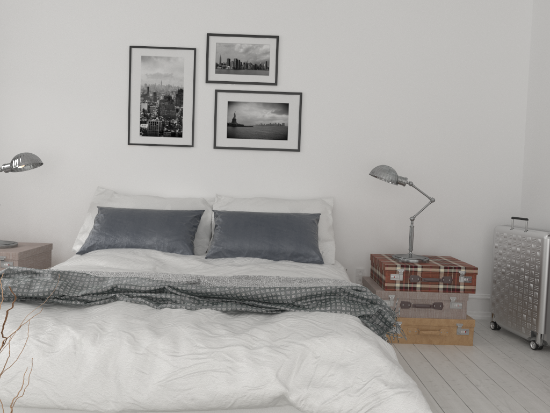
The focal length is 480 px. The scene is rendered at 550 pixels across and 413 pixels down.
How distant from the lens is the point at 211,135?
13.0 ft

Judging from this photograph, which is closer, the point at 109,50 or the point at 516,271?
the point at 516,271

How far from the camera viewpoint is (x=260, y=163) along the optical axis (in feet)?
13.0

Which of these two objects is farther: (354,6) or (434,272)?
(354,6)

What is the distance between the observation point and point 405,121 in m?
3.97

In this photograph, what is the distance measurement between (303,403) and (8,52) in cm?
377

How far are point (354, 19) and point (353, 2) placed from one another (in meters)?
0.14

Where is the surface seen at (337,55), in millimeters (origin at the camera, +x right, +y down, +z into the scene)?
(517, -1249, 3934)

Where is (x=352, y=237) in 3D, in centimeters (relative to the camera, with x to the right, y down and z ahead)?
(65, 26, 401)

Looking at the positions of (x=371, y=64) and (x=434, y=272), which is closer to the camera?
(x=434, y=272)

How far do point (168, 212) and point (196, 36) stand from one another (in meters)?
1.50

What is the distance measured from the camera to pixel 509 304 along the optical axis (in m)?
3.54

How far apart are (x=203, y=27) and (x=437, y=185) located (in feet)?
7.69

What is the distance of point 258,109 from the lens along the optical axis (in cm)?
395

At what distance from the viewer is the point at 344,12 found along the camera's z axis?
3.92 meters

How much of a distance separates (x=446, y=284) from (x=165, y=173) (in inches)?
92.6

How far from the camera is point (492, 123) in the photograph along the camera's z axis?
397 centimetres

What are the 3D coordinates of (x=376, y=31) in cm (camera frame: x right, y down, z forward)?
(84, -144, 393)

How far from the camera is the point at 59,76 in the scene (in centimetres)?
393

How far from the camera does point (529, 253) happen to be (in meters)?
3.35

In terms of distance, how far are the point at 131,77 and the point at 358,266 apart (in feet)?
8.06
